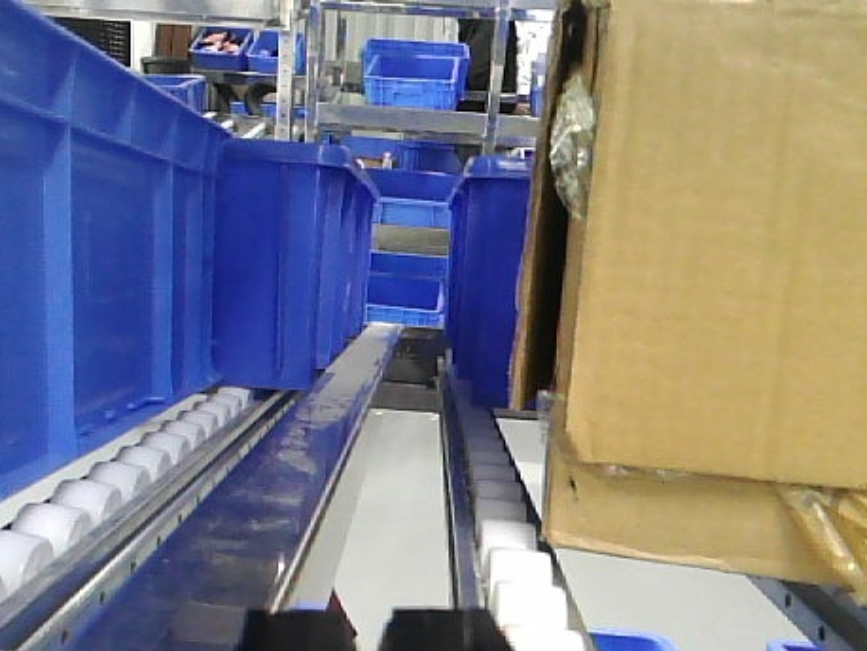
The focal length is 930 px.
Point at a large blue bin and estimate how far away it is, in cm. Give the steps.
Position in the image: (294, 199)
Opposite edges: (286, 386), (298, 144)
Size in the image = √((298 − 286)² + (386 − 144)²) = 242 px
Physical size ≈ 16.8 cm
Depth = focal length × physical size / size in the image = 930 × 16.8 / 242 = 64.6 cm
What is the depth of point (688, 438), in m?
0.318
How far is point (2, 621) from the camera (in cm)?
29.4
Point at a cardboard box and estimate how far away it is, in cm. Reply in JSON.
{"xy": [760, 284], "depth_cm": 30.7}
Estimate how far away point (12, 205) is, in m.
0.327
